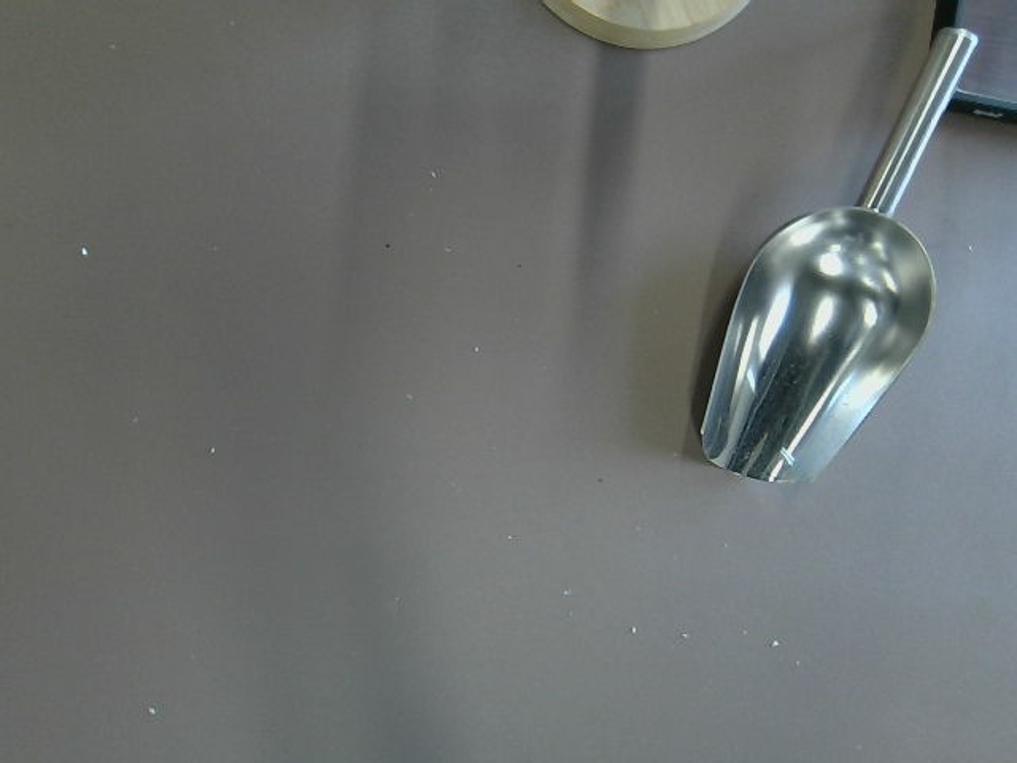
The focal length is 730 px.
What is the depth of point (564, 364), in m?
0.396
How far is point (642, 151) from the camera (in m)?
0.396
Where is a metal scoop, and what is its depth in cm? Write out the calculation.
Pixel: (831, 313)
Endpoints: (741, 472), (959, 79)
Apparent size = sqrt((959 - 741)^2 + (472 - 79)^2) = 449 px
Real size: about 23.1 cm
Distance = focal length * real size / apparent size = 730 * 23.1 / 449 = 37.6 cm
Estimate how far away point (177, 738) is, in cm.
38.1
